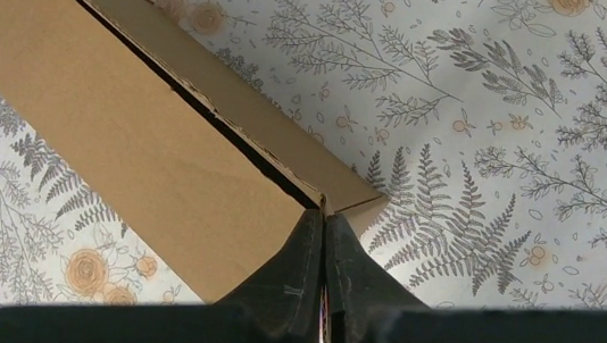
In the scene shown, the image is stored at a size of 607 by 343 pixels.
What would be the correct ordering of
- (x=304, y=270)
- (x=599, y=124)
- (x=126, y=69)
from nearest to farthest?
(x=304, y=270) < (x=126, y=69) < (x=599, y=124)

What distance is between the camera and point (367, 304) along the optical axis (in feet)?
0.259

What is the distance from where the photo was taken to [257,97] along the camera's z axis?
365mm

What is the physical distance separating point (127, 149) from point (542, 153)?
27.9 cm

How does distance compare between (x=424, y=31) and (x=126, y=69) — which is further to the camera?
(x=424, y=31)

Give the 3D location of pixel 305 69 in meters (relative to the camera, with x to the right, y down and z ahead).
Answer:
(0.002, -0.081, 0.391)

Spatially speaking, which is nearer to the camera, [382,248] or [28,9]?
[28,9]

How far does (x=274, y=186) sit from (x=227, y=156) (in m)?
0.024

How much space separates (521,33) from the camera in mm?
352

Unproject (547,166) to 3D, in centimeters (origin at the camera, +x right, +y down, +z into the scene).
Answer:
(17.5, -0.4, 34.4)

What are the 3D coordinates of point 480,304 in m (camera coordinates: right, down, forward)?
(0.128, 0.096, 0.350)

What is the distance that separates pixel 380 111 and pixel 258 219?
20.4 centimetres

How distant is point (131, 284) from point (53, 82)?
23.6cm

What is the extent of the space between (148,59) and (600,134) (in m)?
0.303

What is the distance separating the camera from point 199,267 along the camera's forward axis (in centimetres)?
21.0

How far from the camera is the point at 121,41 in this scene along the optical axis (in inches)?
8.50

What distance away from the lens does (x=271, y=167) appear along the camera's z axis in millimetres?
205

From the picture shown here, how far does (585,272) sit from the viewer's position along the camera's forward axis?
1.095 ft

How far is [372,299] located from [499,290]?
11.87 inches

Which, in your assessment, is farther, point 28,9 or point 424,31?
point 424,31

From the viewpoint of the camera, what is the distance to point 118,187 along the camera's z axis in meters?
0.220

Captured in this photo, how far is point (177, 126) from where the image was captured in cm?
20.8

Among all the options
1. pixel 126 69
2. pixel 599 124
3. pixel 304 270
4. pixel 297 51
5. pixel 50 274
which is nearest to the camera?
pixel 304 270
